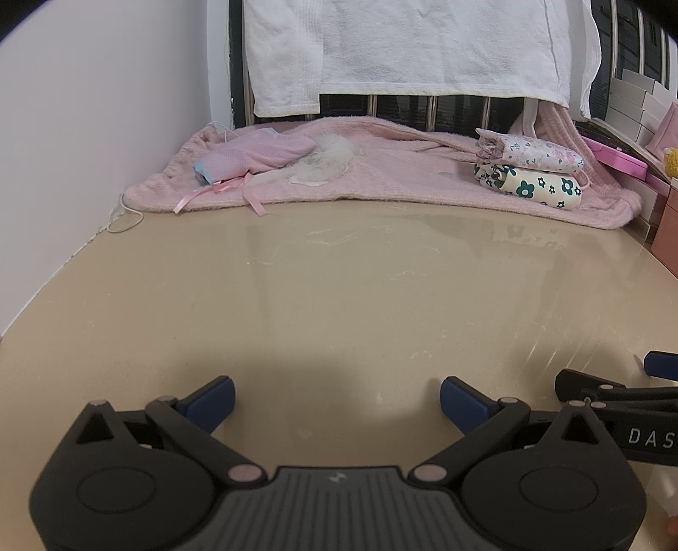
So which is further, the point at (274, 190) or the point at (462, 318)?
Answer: It's the point at (274, 190).
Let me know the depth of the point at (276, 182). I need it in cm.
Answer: Roughly 37.7 centimeters from the viewpoint.
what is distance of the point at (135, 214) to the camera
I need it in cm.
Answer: It's about 37.1 centimeters away.
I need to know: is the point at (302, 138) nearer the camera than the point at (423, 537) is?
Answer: no
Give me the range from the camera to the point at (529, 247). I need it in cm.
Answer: Roughly 29.6 centimeters.
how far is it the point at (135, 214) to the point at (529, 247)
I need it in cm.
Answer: Around 50.8 centimeters.
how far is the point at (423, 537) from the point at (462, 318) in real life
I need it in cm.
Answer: Around 18.4 centimeters.
